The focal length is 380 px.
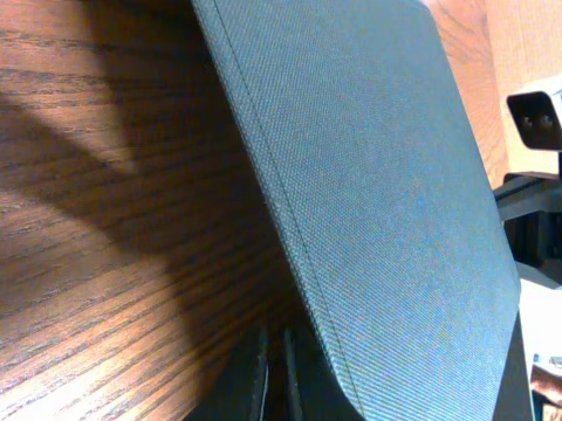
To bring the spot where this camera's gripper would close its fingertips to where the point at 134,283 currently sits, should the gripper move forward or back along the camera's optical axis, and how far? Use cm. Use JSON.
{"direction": "forward", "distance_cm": 3.1}

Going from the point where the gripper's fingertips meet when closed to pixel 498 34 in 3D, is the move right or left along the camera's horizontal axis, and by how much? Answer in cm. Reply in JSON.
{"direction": "right", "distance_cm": 42.1}

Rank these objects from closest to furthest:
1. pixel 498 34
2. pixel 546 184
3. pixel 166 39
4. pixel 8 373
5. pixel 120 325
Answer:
1. pixel 8 373
2. pixel 120 325
3. pixel 166 39
4. pixel 546 184
5. pixel 498 34

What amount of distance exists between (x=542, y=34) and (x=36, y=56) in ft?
2.79

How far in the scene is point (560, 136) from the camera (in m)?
0.23

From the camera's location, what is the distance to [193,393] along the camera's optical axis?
0.458 feet

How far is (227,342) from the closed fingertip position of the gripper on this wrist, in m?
0.07

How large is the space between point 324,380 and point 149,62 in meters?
0.12

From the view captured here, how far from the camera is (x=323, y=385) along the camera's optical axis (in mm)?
64

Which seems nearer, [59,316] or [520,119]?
[59,316]

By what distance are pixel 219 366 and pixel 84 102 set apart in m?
0.11

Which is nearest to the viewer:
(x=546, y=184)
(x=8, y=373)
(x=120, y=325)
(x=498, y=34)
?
(x=8, y=373)

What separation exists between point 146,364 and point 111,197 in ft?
0.19

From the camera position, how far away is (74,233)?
4.45 inches

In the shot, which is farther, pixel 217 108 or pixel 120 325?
pixel 217 108

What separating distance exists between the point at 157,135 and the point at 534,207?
0.21 meters

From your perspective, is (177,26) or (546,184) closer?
(177,26)

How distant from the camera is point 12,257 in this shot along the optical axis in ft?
0.33

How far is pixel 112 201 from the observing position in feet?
0.40

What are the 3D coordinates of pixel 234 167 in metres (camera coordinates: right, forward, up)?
(-0.020, 0.167, 0.019)

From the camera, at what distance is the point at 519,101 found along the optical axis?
24.3 centimetres

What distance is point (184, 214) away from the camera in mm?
144

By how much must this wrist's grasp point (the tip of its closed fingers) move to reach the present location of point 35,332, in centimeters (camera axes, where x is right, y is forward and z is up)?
(-6.6, 0.7, 0.1)

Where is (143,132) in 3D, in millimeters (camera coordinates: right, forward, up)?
(-48, 134, 27)

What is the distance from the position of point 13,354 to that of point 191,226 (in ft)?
0.22

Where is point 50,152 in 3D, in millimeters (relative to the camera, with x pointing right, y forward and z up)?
(-67, 110, 17)

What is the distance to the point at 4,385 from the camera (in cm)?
9.6
